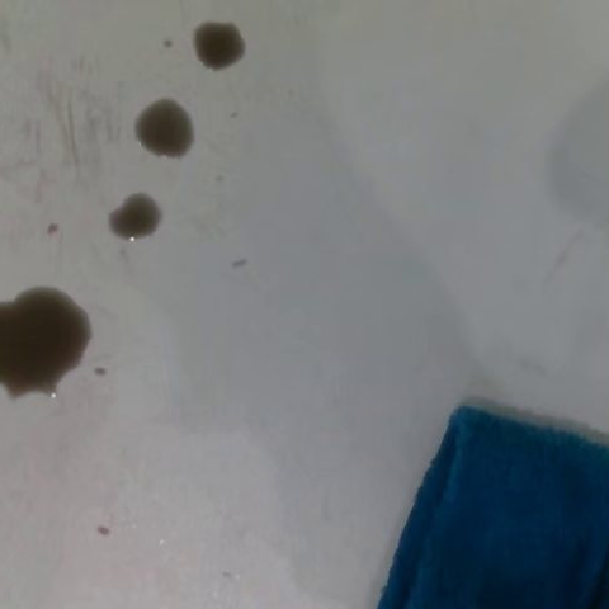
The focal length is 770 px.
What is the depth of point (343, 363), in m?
0.195
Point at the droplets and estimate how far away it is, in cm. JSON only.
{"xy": [163, 128], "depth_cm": 19.8}
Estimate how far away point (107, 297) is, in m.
0.193
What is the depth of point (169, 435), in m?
0.191
